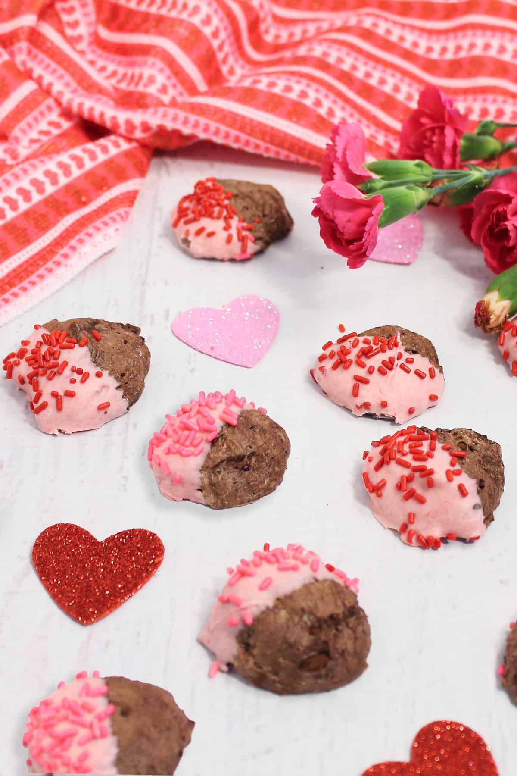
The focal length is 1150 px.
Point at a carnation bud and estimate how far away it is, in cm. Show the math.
Position in the image: (399, 168)
Edge pixels: (364, 166), (431, 170)
Apparent size = √((431 − 364)² + (170 − 166)²) = 67 px
Real size ≈ 2.6 cm
Depth = focal length × real size ÷ apparent size = 1150 × 2.6 ÷ 67 = 44.6 cm
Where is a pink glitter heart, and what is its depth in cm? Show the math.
Position in the image: (230, 330)
Edge pixels: (172, 332), (277, 327)
Apparent size = √((277 − 172)² + (332 − 327)²) = 105 px
Real size ≈ 4.1 cm
Depth = focal length × real size ÷ apparent size = 1150 × 4.1 ÷ 105 = 44.9 cm
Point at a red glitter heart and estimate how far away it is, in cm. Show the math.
Position in the image: (94, 568)
Edge pixels: (35, 571), (163, 558)
Apparent size = √((163 − 35)² + (571 − 558)²) = 129 px
Real size ≈ 4.2 cm
Depth = focal length × real size ÷ apparent size = 1150 × 4.2 ÷ 129 = 37.4 cm
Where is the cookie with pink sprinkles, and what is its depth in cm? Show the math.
Position in the image: (288, 623)
Edge pixels: (213, 606), (370, 643)
Apparent size = √((370 − 213)² + (643 − 606)²) = 161 px
Real size ≈ 4.9 cm
Depth = focal length × real size ÷ apparent size = 1150 × 4.9 ÷ 161 = 35.0 cm
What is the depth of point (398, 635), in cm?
36.7
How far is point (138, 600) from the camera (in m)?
0.374
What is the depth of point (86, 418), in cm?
41.3
